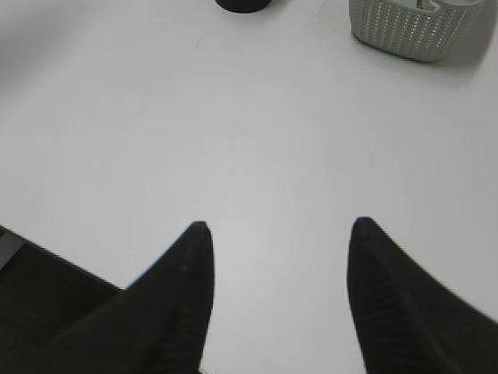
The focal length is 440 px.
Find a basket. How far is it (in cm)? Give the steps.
Pixel: (409, 9)
Edge pixels: (350, 12), (478, 12)
Size in pixels = 478 - 350 = 128 px
Real size: about 13.7 cm
Depth = focal length * real size / size in pixels = 440 * 13.7 / 128 = 47.1 cm
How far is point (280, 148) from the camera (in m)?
0.434
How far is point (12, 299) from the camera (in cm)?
103.8
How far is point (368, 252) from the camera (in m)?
0.099
